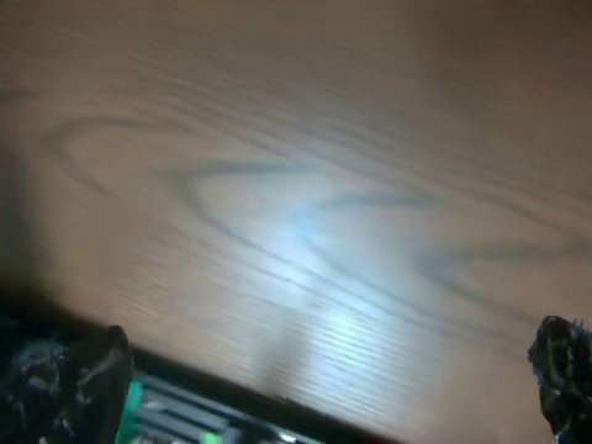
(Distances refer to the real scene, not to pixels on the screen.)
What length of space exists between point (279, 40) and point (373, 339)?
0.220 meters

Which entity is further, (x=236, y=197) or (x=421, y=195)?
(x=236, y=197)

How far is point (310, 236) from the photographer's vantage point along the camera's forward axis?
0.947 ft

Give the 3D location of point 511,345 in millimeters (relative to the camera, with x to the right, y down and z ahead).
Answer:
(150, 86, 268)

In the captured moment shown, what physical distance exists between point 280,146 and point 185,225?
0.100m

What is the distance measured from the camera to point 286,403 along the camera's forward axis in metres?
0.335

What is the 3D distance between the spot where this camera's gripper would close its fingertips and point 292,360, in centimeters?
24.0

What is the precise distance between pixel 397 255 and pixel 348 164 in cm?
7.2

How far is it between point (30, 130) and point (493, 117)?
346 millimetres

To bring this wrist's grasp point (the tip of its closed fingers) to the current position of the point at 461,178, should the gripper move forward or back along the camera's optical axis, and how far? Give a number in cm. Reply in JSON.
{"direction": "forward", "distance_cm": 15.4}

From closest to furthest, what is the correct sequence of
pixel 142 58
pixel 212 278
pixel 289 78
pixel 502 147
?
pixel 502 147 < pixel 289 78 < pixel 142 58 < pixel 212 278

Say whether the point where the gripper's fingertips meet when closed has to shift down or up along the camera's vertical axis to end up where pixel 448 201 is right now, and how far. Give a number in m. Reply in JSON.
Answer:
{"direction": "up", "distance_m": 0.048}

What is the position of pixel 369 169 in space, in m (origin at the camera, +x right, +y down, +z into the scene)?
(0.049, -0.035, 0.263)

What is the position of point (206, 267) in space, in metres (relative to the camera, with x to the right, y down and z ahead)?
(-0.069, 0.035, 0.320)

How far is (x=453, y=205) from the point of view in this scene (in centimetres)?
25.4

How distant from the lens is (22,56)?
314 millimetres

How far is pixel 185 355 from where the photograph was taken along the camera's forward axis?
1.153 feet

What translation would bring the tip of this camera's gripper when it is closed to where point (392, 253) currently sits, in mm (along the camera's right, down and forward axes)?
(62, -13, 180)

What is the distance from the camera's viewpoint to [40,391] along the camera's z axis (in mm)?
74

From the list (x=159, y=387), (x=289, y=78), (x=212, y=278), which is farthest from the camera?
(x=159, y=387)

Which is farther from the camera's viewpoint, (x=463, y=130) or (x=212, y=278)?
(x=212, y=278)

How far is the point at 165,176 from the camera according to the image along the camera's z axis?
30.9cm

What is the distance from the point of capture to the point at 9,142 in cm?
34.0

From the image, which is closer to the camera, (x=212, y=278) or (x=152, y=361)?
(x=212, y=278)

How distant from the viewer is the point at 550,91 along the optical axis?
22.1 cm

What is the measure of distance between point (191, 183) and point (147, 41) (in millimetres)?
102

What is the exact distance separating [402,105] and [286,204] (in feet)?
0.338
